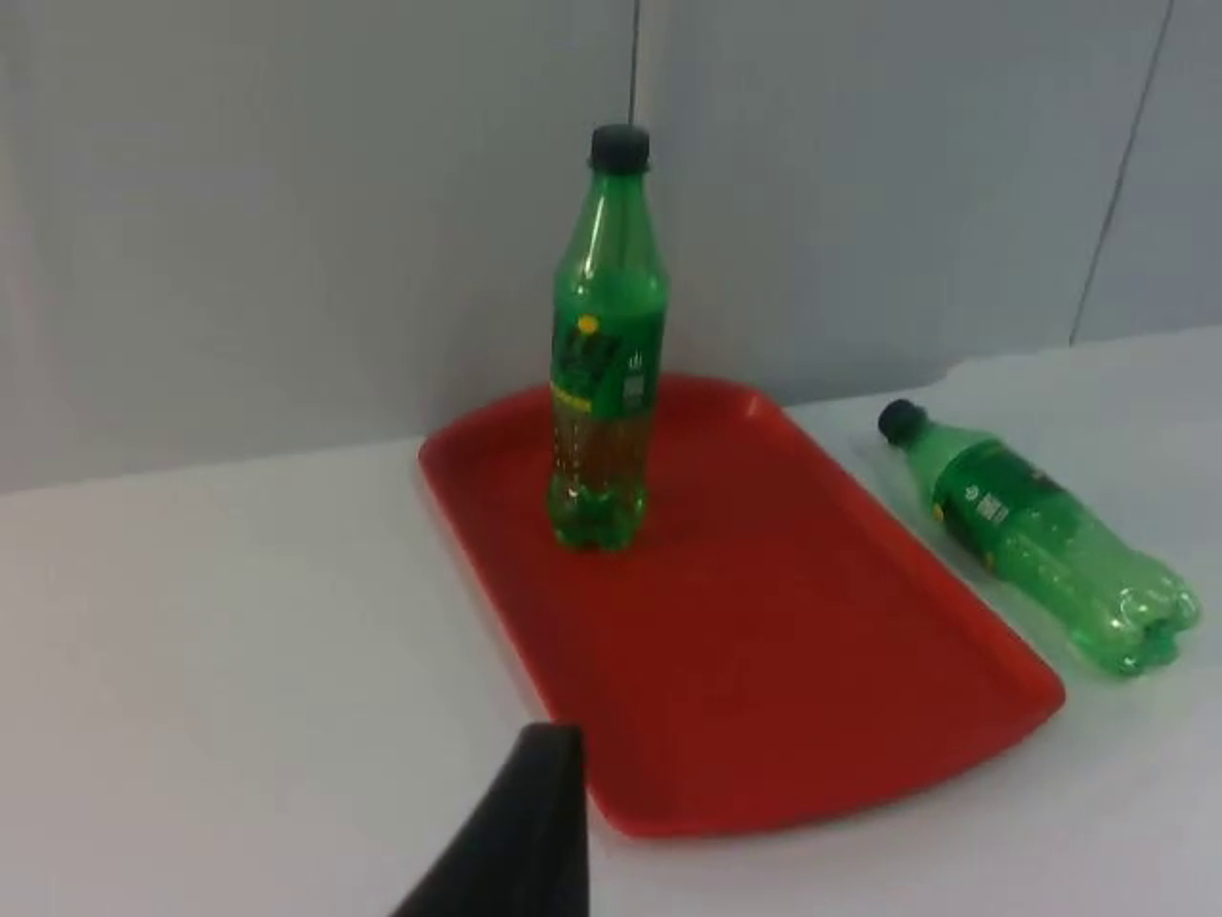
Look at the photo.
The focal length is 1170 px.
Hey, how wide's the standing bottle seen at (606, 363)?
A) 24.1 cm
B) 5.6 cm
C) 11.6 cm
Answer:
B
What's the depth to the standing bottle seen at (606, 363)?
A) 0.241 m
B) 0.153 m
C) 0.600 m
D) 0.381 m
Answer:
C
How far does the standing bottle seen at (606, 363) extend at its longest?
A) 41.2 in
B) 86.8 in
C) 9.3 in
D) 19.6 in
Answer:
C
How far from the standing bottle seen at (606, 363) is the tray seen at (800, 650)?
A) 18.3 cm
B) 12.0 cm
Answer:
A
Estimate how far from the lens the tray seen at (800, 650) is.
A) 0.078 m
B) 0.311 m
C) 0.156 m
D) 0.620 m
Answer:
D
